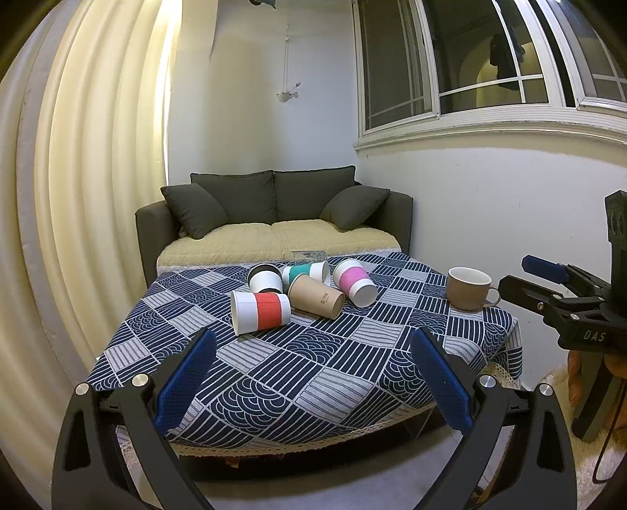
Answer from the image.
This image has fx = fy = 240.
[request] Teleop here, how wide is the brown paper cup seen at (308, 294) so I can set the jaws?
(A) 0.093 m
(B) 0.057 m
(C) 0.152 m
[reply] (B)
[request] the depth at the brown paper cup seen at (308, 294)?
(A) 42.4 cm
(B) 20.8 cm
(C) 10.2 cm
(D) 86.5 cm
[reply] (A)
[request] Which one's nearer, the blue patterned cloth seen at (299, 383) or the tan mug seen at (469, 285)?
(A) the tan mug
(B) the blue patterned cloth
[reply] (B)
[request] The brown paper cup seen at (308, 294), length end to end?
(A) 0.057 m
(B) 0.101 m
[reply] (B)
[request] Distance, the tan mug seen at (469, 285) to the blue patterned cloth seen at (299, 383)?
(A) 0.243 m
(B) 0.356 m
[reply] (B)
